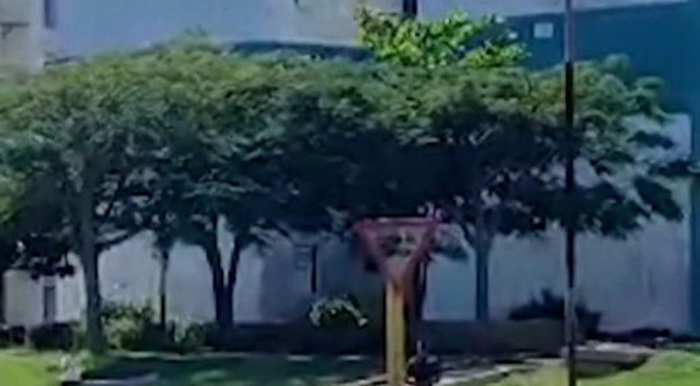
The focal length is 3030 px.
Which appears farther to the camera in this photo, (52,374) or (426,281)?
(426,281)

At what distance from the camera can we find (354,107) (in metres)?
66.7

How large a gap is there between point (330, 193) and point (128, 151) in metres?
4.57

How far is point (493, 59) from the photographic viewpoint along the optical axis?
69.7m

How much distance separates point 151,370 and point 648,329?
13802mm

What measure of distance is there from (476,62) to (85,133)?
30.4 ft

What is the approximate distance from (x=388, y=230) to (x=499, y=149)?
4235cm

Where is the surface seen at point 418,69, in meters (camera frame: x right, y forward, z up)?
(1.58, 70.13, 2.86)

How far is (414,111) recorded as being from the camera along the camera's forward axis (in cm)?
6600

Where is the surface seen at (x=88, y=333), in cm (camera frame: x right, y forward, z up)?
(-593, 6860, -319)

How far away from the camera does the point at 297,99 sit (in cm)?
6735

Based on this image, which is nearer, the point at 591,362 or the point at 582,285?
the point at 591,362

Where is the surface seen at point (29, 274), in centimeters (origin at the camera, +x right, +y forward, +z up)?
(-804, 7592, -205)

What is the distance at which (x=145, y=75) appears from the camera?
223 feet

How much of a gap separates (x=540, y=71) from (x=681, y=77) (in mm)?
3357

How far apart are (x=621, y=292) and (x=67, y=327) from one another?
528 inches

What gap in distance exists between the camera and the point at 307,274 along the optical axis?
257 ft

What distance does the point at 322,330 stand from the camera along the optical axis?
6947 cm

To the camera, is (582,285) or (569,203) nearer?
(569,203)

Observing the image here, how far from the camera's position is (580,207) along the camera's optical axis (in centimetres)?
6539

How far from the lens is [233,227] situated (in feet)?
223
